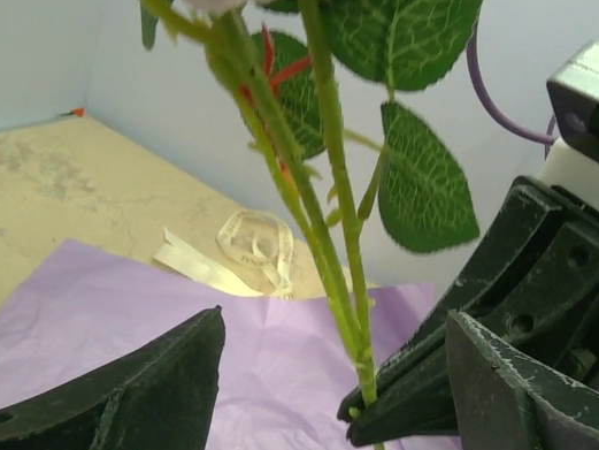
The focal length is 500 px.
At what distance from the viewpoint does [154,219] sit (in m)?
0.763

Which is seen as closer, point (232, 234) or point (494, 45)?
point (494, 45)

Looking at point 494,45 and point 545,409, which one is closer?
point 545,409

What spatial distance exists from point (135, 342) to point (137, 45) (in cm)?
56.3

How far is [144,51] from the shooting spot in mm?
898

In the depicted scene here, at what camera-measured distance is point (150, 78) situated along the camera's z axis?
0.911 m

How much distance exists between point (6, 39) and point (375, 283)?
67.1 cm

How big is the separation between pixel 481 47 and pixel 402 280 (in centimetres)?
39.7

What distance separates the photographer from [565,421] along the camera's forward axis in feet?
0.215

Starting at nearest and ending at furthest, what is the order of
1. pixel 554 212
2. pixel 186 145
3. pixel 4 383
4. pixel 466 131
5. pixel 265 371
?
pixel 554 212 → pixel 4 383 → pixel 265 371 → pixel 466 131 → pixel 186 145

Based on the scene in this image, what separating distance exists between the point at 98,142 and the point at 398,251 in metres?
0.543

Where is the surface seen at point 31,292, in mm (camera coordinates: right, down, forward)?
(-285, 73, 563)

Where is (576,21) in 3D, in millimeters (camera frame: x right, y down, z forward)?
(370, -274, 625)

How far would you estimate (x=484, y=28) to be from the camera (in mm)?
676

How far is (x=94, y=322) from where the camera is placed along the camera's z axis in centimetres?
56.1

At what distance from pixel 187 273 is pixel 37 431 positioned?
628mm

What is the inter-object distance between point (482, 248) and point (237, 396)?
0.411 metres

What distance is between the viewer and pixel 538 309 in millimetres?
176

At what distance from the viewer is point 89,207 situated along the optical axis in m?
0.725

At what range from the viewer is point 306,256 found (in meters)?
0.836

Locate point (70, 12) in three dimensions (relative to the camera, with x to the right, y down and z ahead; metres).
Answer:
(-0.358, -0.336, 0.836)

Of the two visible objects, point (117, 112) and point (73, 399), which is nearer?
point (73, 399)

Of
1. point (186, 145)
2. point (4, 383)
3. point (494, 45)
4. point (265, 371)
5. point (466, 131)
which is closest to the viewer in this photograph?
point (4, 383)
